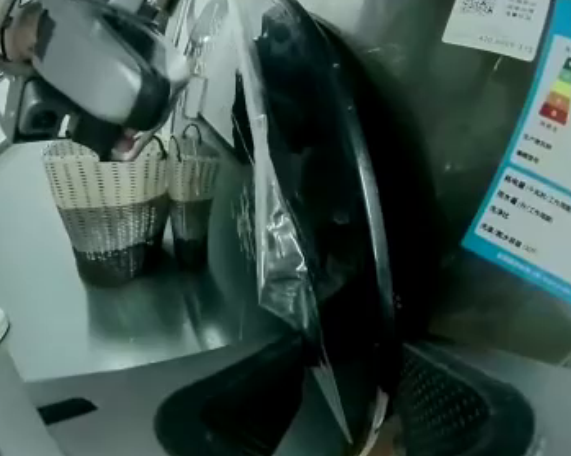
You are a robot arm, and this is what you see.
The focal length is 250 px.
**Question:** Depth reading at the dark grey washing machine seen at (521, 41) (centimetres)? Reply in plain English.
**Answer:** About 5.0 centimetres from the camera.

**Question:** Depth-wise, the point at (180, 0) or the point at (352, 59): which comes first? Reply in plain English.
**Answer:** The point at (352, 59) is closer.

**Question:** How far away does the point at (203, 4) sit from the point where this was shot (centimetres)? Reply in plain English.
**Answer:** It's 60.6 centimetres away.

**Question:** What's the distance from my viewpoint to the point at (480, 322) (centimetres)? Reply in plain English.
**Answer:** Close to 8.3 centimetres.

